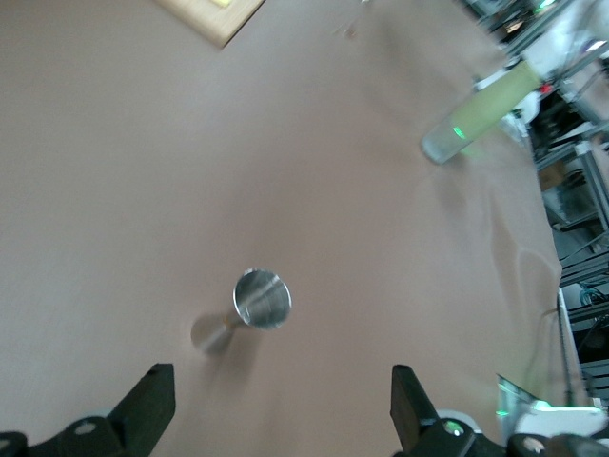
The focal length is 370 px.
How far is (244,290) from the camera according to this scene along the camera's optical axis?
0.289 m

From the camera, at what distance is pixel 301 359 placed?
40.3cm

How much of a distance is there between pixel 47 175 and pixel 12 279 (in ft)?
0.344

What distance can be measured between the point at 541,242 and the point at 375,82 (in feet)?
1.856

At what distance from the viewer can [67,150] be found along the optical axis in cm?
36.6

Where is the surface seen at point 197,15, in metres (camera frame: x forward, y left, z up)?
(0.549, 0.166, 0.326)

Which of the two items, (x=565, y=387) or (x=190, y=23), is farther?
(x=565, y=387)

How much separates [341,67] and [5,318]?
69.3 cm

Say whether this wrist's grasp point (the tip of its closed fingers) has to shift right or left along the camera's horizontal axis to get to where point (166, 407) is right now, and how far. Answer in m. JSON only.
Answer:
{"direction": "left", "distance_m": 0.045}

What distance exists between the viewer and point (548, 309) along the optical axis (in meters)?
0.761

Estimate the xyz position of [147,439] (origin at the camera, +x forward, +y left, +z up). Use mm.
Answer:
(126, 55, -71)

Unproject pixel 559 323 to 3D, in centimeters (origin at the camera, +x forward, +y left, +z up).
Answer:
(76.3, -52.7, -18.9)

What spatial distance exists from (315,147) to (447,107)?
56.4 centimetres

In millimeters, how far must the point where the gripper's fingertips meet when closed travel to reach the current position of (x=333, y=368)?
274

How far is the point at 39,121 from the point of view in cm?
36.5

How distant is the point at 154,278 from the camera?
357 millimetres

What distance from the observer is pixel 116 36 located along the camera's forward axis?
1.535 ft

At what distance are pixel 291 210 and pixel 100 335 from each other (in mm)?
268

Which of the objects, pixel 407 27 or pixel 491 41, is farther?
pixel 491 41

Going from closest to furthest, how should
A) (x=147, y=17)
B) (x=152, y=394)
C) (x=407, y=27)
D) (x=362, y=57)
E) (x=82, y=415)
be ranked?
(x=152, y=394) → (x=82, y=415) → (x=147, y=17) → (x=362, y=57) → (x=407, y=27)

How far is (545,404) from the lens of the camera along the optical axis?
1.930 feet

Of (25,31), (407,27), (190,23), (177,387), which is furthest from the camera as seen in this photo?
(407,27)

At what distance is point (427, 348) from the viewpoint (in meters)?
0.516

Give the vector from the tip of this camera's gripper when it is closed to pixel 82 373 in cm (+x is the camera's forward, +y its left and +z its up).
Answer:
(12.7, 17.0, -5.0)

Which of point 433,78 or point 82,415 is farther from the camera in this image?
point 433,78

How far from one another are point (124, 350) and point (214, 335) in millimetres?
82

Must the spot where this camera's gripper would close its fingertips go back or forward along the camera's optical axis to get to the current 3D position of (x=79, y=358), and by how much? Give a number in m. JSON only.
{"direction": "forward", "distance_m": 0.131}
